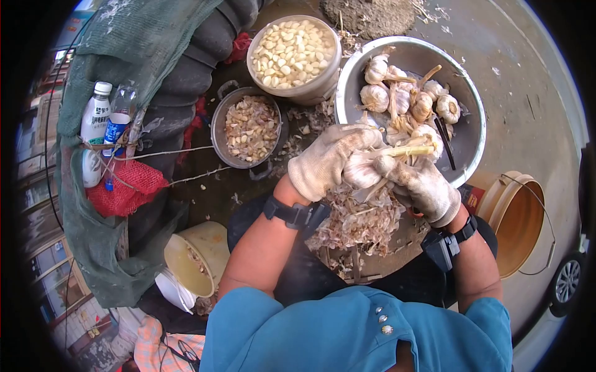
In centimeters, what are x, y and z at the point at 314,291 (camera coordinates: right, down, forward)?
(2.1, 21.1, 35.6)

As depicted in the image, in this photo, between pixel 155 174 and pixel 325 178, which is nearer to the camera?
pixel 325 178

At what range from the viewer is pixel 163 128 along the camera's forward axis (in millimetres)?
386

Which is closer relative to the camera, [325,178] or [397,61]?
[325,178]

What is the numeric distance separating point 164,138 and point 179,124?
68mm

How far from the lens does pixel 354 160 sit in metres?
0.214

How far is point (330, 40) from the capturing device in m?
0.389

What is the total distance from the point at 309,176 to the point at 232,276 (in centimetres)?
18.7

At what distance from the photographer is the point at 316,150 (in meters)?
0.221

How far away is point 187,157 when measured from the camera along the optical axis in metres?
0.823

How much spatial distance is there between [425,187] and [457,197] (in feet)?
0.186

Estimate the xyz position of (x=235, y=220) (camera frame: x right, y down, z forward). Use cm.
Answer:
(-12.3, 5.5, 32.0)

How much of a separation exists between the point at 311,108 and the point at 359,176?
0.539m

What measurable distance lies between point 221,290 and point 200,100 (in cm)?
80.2

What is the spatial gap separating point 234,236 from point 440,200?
1.034ft

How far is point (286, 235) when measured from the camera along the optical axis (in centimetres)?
25.9

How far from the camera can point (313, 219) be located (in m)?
0.296

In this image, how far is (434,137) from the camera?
0.934ft

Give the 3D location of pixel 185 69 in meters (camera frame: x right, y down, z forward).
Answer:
(-0.290, -0.295, 0.327)

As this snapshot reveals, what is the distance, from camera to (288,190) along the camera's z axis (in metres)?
0.240
